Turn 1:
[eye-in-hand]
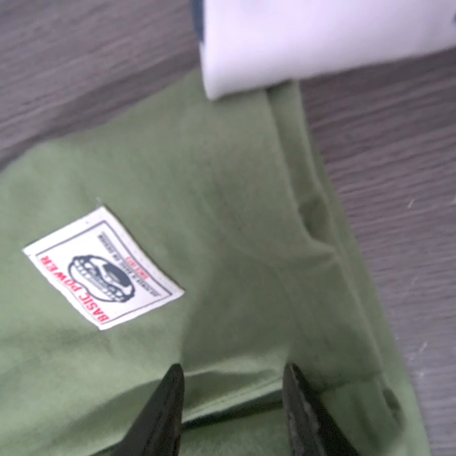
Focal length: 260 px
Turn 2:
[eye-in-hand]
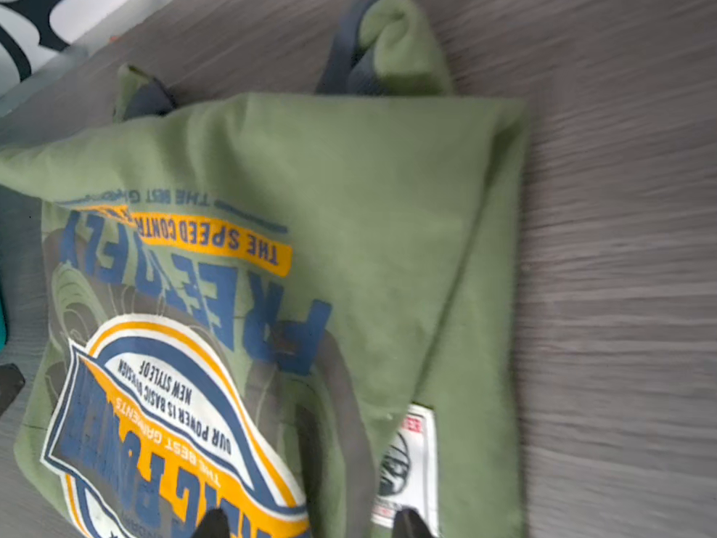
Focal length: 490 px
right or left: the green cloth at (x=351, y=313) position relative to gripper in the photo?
Right

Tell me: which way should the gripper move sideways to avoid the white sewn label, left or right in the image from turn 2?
Left

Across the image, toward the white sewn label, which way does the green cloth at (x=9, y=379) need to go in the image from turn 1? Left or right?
Right

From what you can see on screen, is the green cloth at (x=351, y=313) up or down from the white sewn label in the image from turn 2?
Up

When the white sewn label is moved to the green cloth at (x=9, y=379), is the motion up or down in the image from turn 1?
Down

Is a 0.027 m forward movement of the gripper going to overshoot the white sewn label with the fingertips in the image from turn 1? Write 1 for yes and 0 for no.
1

